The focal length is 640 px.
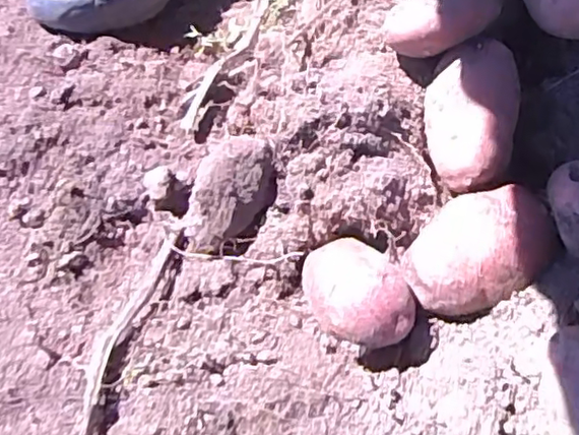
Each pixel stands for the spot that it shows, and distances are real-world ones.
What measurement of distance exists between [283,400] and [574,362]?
148 millimetres

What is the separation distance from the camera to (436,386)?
14.18 inches

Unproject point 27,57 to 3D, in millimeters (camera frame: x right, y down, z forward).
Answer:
(-164, -105, 425)

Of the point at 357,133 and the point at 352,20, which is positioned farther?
the point at 352,20

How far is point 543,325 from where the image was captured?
0.362 m

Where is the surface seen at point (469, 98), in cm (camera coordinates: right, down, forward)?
(11.0, -7.2, 37.2)

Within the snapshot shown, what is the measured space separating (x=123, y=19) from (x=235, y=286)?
0.663 ft

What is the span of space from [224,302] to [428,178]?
0.138 m

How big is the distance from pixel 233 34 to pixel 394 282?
239mm

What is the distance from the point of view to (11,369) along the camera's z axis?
1.211 ft

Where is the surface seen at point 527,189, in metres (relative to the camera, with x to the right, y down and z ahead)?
(0.150, -0.018, 0.388)

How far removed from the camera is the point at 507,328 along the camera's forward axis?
1.209 ft

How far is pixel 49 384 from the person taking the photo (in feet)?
1.201

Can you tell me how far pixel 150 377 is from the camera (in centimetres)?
35.6

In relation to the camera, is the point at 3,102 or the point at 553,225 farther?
the point at 3,102

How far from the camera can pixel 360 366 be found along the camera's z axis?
0.363m

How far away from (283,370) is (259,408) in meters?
0.021

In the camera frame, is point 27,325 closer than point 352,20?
Yes

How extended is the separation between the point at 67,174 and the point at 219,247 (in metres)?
0.106

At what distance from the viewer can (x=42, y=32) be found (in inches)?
17.16

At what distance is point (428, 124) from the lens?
390 mm
